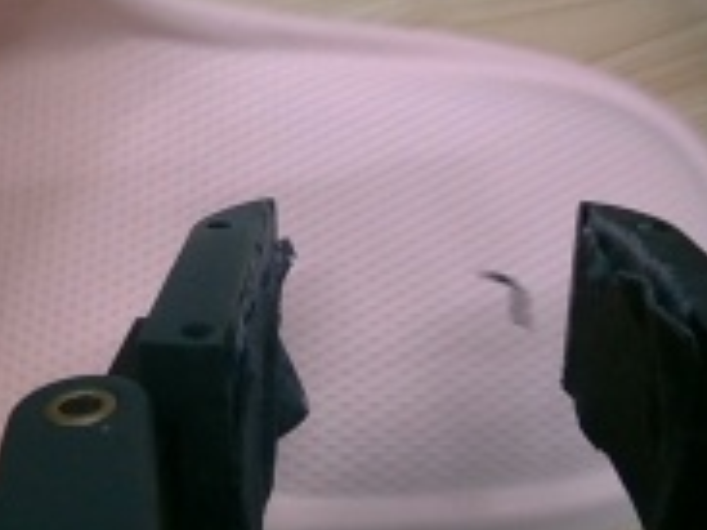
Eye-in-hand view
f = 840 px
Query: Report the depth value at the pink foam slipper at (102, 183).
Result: 14.8 centimeters
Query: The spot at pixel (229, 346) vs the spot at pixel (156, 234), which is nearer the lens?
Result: the spot at pixel (229, 346)
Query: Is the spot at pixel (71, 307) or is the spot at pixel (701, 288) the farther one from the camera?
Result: the spot at pixel (71, 307)
